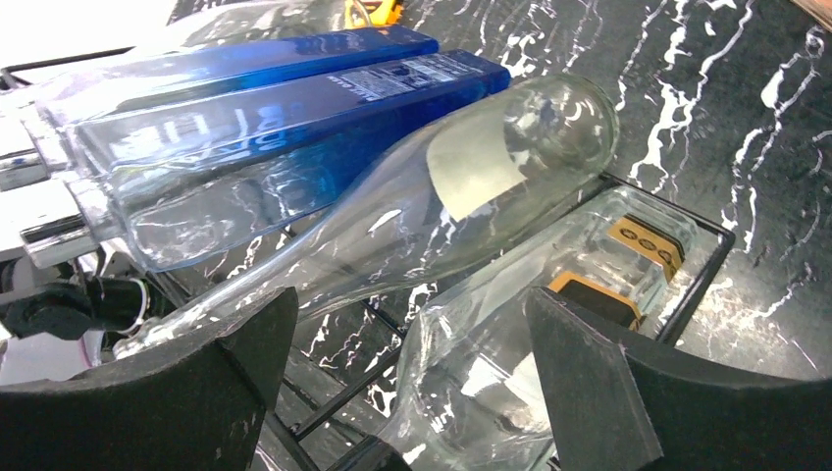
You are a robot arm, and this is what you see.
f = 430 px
Q: left or right of the jaws: the wine bottle seen at <478, 174>
Answer in a sentence.
A: From the hand's current position, the wine bottle seen at <478, 174> is to the right.
Q: Project the fingertip-to-wine bottle seen at <478, 174> vector onto the approach axis: how long is it? Answer in a sentence.
A: Only counting the approach direction, the wine bottle seen at <478, 174> is forward of the fingertip plane by 8.8 cm.
